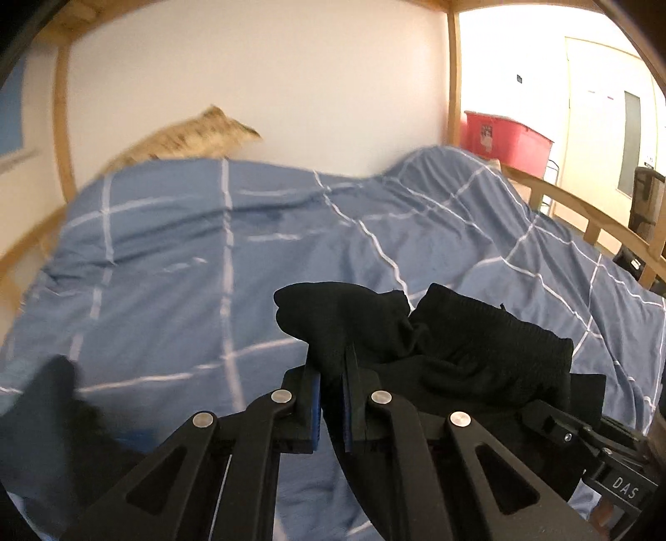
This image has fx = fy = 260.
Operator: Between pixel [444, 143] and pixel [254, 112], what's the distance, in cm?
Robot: Somewhere around 94.4 cm.
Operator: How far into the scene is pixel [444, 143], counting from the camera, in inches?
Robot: Somewhere near 43.3 in.
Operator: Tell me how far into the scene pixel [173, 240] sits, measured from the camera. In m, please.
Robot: Roughly 0.533 m from the viewpoint.
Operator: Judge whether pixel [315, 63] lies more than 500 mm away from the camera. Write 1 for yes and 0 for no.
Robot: 1
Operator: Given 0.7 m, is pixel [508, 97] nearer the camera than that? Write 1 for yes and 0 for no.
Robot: 0
